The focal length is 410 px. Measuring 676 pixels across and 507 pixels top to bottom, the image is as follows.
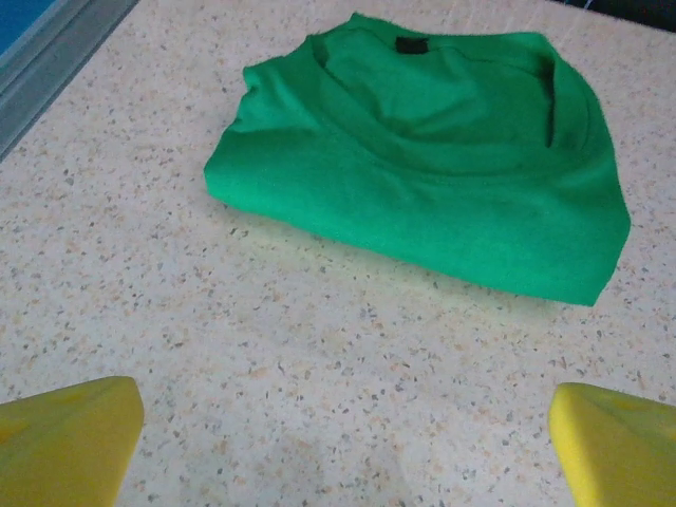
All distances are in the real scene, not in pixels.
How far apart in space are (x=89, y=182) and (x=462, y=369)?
0.219 m

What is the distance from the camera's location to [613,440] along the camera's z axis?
73mm

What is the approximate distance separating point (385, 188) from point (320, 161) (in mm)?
33

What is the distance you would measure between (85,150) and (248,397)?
168 millimetres

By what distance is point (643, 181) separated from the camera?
26.7 centimetres

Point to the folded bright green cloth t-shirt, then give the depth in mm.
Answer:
(423, 180), 190 mm

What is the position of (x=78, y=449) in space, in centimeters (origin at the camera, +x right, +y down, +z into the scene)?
(-4.7, 3.6, 7.4)

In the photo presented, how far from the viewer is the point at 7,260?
0.649 ft

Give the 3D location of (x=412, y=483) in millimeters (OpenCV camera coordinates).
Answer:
(32, 98, 174)

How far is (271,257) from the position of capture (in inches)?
8.43

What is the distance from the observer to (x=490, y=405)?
0.192m

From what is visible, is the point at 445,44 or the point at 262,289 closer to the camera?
the point at 262,289

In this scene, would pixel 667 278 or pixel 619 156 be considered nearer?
pixel 667 278

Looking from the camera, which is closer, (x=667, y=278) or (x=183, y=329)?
(x=183, y=329)

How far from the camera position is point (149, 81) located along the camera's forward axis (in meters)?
0.260

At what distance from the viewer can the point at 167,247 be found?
210mm

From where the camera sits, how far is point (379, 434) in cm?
18.1

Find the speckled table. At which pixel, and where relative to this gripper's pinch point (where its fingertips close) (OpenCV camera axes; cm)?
(317, 349), offset (-1.1, 1.1, 10.2)

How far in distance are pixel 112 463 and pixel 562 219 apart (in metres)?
0.184
